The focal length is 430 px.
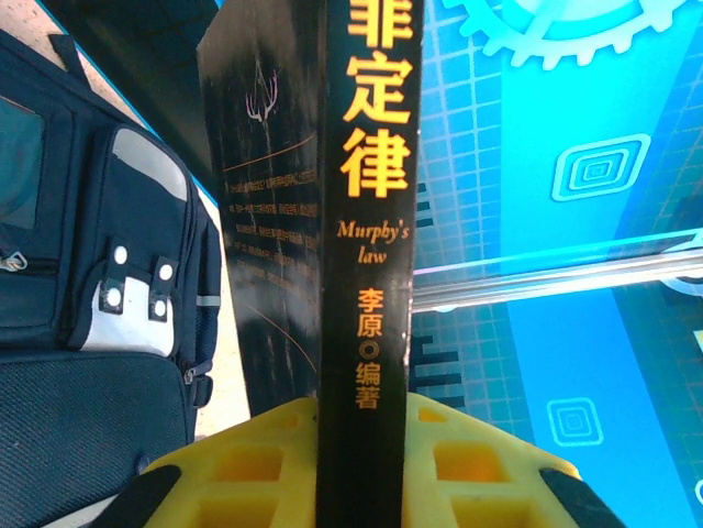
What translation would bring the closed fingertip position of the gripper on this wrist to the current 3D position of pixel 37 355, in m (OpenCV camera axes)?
(-0.190, 0.021, 0.161)

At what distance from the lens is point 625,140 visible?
21.78 inches

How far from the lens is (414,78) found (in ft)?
0.17

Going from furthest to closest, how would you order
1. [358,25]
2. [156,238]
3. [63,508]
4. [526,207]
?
[526,207]
[156,238]
[63,508]
[358,25]

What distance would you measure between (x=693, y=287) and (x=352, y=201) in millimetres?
921

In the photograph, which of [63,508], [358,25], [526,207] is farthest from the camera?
[526,207]

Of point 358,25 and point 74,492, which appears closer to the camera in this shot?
point 358,25

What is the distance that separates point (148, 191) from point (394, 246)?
371mm

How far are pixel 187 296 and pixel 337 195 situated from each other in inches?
16.20

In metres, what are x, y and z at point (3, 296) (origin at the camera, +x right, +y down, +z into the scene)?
(-0.201, 0.019, 0.244)

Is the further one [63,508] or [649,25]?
[649,25]

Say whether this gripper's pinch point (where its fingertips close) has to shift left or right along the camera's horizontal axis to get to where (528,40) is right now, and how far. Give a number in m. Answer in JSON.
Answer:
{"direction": "right", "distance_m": 0.183}

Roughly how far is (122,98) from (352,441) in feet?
1.72

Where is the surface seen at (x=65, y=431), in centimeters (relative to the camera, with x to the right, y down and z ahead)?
(-17.8, 10.5, 26.4)

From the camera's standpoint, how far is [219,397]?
1.801ft

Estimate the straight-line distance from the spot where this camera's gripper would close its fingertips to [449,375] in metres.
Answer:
0.76

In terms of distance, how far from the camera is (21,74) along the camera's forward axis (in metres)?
0.28

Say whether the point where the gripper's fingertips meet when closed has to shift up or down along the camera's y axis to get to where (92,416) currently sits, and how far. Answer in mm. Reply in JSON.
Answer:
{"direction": "down", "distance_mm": 69}

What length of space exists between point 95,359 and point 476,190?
530mm

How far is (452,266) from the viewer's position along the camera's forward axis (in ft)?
2.68

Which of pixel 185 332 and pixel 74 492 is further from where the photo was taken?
pixel 185 332

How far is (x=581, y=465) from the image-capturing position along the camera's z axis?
2.215 feet

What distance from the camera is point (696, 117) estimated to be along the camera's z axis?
0.52m

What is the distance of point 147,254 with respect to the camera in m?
0.37

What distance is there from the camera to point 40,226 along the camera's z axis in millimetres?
272

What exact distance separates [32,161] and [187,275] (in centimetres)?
18.1

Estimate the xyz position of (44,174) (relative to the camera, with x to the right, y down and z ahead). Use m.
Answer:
(-0.203, -0.059, 0.280)
